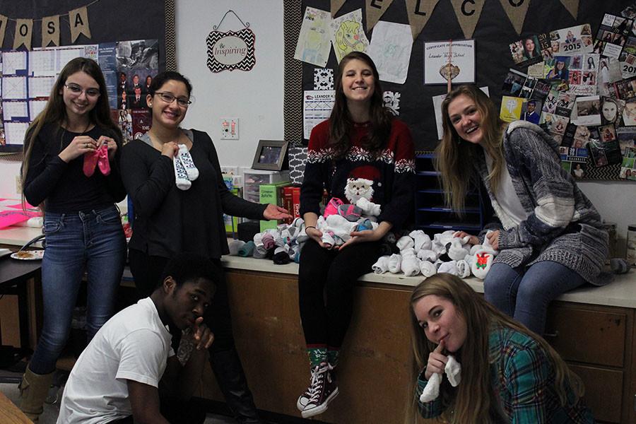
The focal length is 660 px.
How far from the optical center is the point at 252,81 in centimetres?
316

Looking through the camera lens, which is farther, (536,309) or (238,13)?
(238,13)

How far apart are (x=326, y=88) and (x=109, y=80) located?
1292mm

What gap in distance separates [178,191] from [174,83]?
15.8 inches

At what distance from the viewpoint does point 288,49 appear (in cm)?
304

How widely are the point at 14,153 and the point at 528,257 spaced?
3019 millimetres

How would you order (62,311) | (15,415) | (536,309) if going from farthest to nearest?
(62,311) → (536,309) → (15,415)

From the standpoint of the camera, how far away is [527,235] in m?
2.16

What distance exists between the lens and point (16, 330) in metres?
3.12

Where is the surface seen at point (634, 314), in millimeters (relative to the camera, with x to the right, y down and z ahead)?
(975, 317, 2027)

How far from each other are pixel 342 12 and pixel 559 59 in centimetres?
94

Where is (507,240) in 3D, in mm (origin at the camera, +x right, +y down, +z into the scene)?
(641, 97, 2230)

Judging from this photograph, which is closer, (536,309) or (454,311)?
(454,311)

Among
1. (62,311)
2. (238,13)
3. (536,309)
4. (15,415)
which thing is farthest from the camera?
(238,13)

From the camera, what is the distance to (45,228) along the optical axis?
2467mm

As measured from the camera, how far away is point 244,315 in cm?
260

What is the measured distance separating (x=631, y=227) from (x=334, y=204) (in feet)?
3.61

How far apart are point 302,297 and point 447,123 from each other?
81 cm

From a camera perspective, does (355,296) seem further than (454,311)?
Yes

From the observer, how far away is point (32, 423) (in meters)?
1.39

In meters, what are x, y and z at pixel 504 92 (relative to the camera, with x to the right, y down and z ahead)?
(0.75, -0.48, 2.65)

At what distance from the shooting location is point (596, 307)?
2070 mm

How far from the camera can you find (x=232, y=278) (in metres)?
2.59
